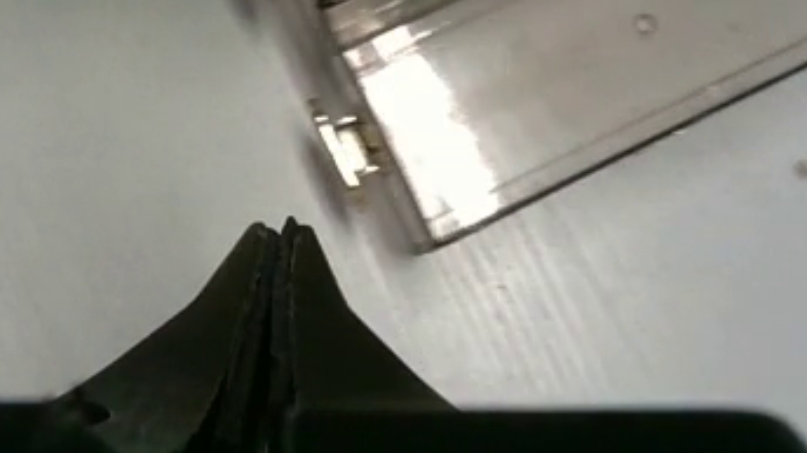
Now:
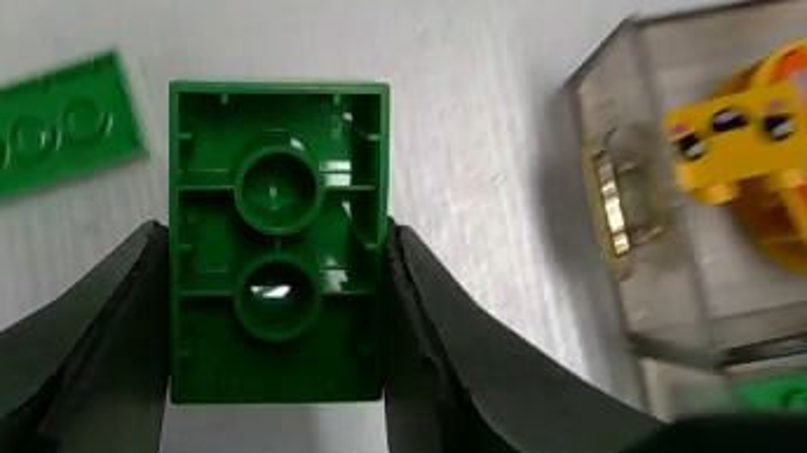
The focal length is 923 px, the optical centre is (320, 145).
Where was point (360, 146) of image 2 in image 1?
moved
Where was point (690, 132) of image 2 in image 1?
out of view
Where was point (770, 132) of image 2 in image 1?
out of view
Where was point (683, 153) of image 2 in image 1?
out of view
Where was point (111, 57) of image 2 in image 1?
out of view
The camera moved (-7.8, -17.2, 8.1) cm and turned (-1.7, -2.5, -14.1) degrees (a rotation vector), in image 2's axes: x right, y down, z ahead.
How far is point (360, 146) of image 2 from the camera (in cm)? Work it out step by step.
Match in image 1: it moved, so can't triangulate
Estimated depth ~ 13.9 cm
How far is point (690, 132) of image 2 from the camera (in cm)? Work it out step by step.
Match in image 1: out of view, so can't triangulate
Estimated depth ~ 21.3 cm
